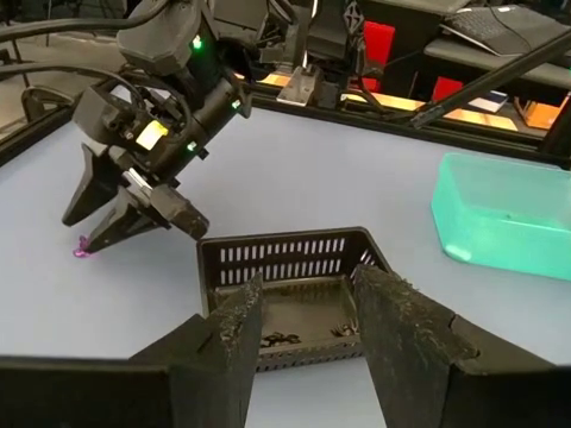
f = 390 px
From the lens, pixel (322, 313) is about 34.2 cm away.
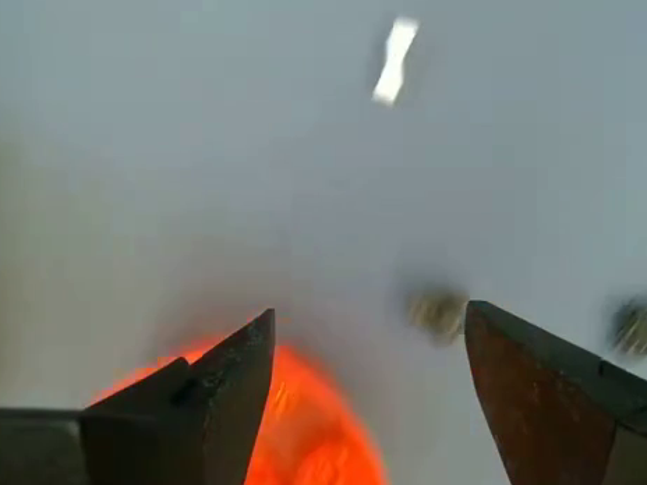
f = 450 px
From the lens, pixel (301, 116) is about 17.7 cm away.
